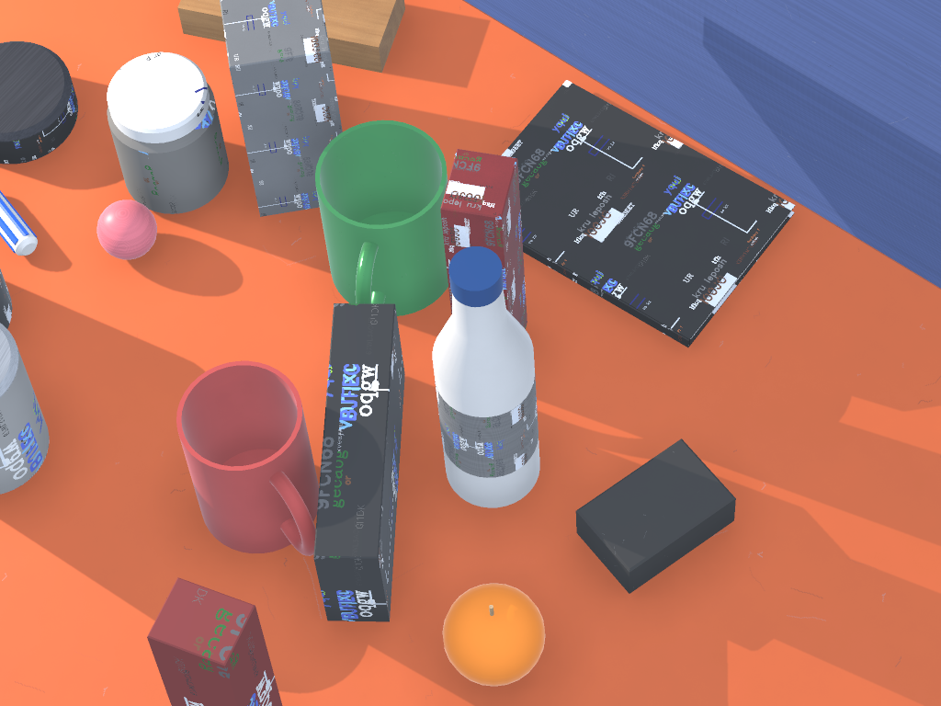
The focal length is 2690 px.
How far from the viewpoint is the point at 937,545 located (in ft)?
5.450

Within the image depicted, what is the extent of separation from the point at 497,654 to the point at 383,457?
0.136 m

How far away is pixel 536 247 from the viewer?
1778mm

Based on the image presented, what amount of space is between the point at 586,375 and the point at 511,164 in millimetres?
196

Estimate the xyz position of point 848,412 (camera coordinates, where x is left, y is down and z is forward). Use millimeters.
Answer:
(-241, 38, 1713)

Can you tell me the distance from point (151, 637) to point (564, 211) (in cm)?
48.2

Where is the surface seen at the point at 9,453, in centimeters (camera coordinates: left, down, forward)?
(28.7, 6.3, 167.5)

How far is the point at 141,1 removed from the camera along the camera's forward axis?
1.914 meters

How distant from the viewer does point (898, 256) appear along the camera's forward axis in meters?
2.305

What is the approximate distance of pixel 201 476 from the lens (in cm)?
161.3

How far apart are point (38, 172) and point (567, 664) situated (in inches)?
20.35

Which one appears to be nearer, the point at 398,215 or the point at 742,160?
the point at 398,215

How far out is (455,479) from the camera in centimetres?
168.0

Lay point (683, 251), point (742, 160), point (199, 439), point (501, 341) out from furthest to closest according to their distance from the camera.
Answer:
point (742, 160)
point (683, 251)
point (199, 439)
point (501, 341)

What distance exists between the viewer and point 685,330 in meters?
1.739

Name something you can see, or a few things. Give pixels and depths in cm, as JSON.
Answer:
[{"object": "box", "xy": [282, 96], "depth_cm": 170.3}, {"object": "bottle", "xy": [485, 388], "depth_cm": 156.7}]

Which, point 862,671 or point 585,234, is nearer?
point 862,671

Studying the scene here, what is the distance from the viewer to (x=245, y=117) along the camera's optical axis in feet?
5.629
